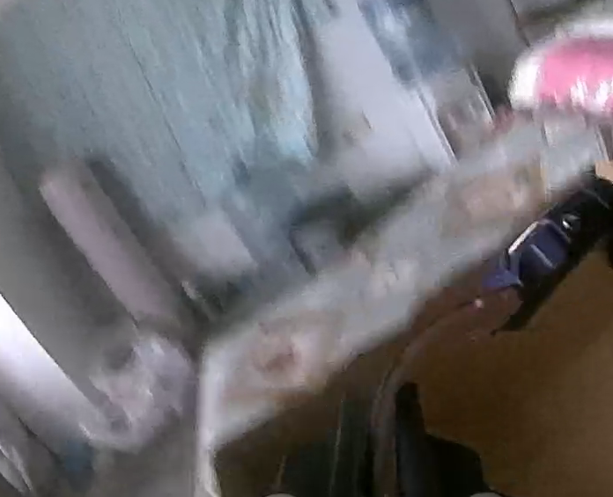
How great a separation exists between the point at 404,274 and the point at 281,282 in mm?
1461

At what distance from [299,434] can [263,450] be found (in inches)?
0.87

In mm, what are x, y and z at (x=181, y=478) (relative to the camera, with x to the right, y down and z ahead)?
(-333, 583, 1281)

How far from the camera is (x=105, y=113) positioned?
191.5 centimetres

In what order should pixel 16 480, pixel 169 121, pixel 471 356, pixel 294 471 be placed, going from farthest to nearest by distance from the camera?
pixel 169 121, pixel 16 480, pixel 471 356, pixel 294 471

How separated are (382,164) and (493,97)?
531 millimetres

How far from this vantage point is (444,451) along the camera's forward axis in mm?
92

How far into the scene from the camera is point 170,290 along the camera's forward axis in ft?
6.615

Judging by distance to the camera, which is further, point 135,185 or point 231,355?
point 135,185

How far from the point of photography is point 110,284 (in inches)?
74.68

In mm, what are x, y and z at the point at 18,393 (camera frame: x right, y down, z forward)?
(-979, 468, 1592)

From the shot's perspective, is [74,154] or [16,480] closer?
[16,480]

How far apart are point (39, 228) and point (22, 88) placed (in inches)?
21.50

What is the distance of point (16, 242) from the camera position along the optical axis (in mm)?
1690

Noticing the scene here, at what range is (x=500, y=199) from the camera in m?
0.588

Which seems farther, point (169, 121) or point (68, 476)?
point (169, 121)

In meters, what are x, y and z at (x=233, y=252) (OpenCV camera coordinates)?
(-0.291, 0.016, 2.156)

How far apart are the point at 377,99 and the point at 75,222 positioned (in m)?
1.221

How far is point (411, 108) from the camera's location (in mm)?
2012

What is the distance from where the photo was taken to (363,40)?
1969 millimetres

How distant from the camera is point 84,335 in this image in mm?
1796

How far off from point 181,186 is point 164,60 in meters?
0.488

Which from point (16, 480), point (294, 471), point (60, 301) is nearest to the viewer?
point (294, 471)
